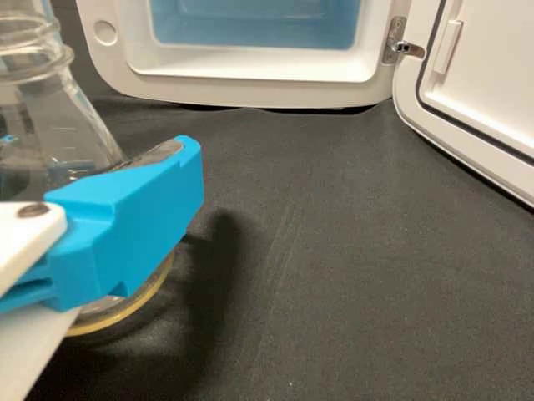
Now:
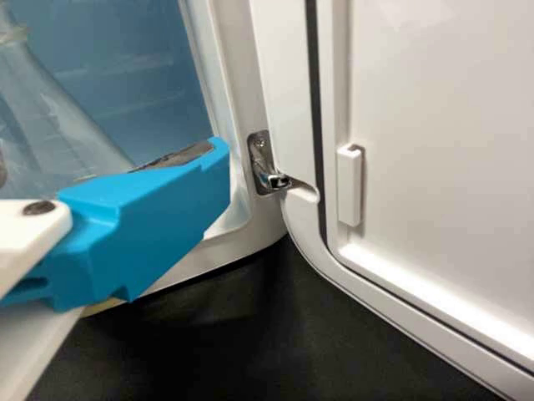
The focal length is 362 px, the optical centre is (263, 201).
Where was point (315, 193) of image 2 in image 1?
[424, 54]
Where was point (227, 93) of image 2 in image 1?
out of view
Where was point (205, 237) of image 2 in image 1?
[340, 81]
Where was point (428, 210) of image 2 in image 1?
[487, 56]
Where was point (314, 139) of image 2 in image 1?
[437, 14]
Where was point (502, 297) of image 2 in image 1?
[510, 107]
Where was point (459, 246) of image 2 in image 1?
[497, 77]
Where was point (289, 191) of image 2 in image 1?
[405, 56]
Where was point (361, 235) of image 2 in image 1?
[442, 84]
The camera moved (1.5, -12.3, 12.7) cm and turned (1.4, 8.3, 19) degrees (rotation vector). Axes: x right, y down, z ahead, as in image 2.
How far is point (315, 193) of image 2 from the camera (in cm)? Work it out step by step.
Match in image 1: (424, 54)
Lens distortion: small
Corrected for the turn = (424, 54) rotated by (-1.4, -8.3, -19) degrees = (313, 36)
Parallax in y = 36 - 193 = -157 px
Pixels from centre = 36 - 201 = -165 px
Depth = (focal length * move down - pixels from centre * move ahead) / parallax = (362 * (-12.3) - (-165) * 12.7) / (-157) = (-4452.6 - (-2095.5)) / (-157) = -2357.1 / (-157) = 15.0 cm
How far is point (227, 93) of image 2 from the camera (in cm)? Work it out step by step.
Match in image 1: out of view, so can't triangulate
Depth: about 15.7 cm
